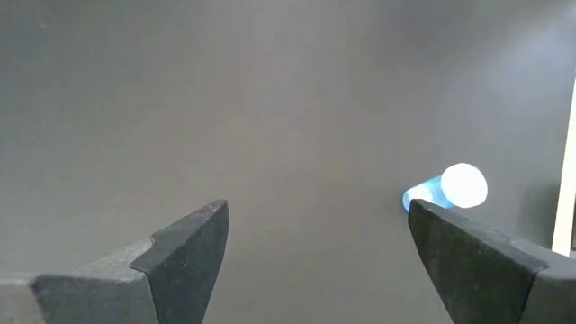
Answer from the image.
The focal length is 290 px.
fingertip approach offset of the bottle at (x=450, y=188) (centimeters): 7.1
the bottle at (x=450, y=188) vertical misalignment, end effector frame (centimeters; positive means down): 2.1
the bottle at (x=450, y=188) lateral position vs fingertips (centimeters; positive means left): -9.1
